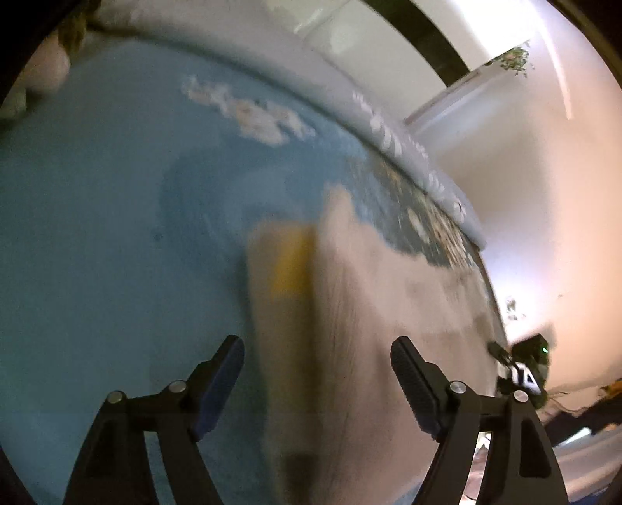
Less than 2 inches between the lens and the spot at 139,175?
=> no
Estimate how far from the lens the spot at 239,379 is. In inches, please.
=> 4.9
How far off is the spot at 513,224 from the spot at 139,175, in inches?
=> 100.0
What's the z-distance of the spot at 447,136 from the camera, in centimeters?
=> 244.9
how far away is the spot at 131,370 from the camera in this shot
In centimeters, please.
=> 8.7
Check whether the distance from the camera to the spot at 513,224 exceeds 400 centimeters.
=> no
